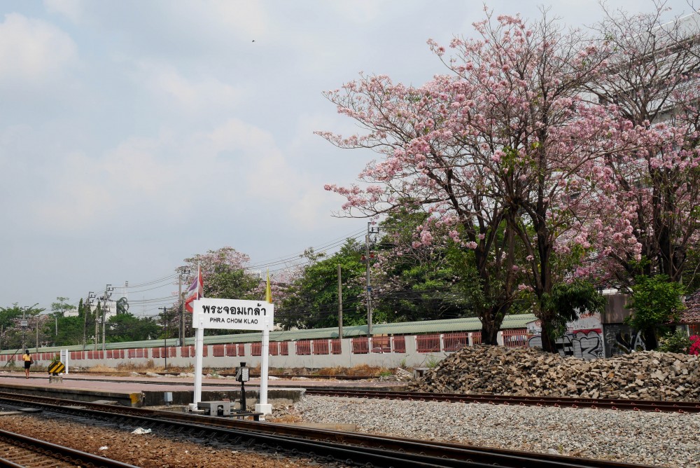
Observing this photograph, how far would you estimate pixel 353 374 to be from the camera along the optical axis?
126 feet

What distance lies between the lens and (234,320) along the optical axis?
1616cm

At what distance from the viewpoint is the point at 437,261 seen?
180 feet

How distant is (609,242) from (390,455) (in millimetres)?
20125

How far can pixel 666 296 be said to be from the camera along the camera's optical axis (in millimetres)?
23750

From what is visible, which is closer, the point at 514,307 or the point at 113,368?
the point at 514,307

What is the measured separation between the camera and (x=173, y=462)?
959 centimetres

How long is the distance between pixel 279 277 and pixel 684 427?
6667 cm

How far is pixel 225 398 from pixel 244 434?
7.00 metres

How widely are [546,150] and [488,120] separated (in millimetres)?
2397

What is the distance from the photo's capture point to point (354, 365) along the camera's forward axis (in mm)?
40656

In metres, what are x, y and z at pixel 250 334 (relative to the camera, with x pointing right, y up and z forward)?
(-7.97, -8.08, 53.91)

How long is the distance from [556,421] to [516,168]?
1256cm

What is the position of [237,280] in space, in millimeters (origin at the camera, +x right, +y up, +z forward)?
(-12549, -5200, 74875)

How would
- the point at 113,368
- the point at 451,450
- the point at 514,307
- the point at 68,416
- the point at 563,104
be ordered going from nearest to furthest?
the point at 451,450 < the point at 68,416 < the point at 563,104 < the point at 514,307 < the point at 113,368

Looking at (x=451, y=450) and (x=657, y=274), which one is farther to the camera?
(x=657, y=274)

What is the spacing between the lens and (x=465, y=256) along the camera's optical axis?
26.6m

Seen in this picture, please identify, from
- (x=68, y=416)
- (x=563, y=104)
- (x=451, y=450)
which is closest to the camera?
(x=451, y=450)

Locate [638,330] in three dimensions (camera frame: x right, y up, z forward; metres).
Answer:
(10.89, -3.63, 25.28)

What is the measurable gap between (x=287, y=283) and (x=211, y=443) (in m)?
61.5

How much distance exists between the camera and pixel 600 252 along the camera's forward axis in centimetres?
2798

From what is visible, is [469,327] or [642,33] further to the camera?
[469,327]

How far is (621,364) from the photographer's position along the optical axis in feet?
63.5
